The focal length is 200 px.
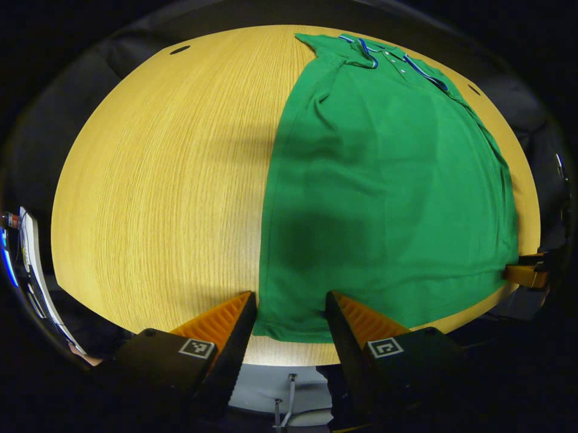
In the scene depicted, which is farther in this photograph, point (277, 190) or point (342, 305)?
point (277, 190)

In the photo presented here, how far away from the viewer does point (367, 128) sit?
0.153 metres

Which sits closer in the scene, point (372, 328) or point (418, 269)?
point (372, 328)

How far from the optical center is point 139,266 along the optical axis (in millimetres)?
134

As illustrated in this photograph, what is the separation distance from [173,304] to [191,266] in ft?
0.159

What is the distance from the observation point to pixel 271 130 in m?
0.156

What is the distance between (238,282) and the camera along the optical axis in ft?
0.445

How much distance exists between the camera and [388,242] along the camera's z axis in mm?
138

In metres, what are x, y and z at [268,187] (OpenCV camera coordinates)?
(-0.015, -0.025, 0.145)

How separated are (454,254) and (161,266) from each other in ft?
0.886

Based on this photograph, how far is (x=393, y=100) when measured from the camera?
16.3cm

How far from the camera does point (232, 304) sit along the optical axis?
112 millimetres

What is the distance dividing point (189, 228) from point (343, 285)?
5.16 inches

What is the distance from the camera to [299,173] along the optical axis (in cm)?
14.7

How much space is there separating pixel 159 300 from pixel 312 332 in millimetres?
137

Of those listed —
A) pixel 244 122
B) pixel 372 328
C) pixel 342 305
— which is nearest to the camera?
pixel 372 328

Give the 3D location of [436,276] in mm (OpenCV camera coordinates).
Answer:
(134, 62, 130)
